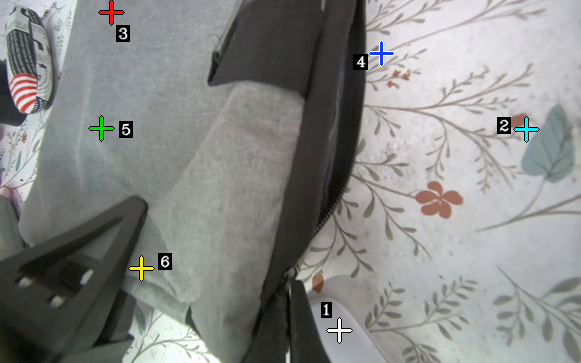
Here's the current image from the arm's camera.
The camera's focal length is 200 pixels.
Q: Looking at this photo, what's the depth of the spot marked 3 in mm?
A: About 182 millimeters.
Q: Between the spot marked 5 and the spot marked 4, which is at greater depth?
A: The spot marked 5, I'd say.
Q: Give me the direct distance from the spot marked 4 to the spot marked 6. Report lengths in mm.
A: About 197 millimeters.
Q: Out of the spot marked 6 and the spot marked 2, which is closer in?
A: The closer one is the spot marked 2.
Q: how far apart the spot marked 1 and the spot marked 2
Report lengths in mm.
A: Just about 134 millimeters.
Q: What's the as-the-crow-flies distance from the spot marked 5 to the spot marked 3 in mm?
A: 106 millimeters or so.
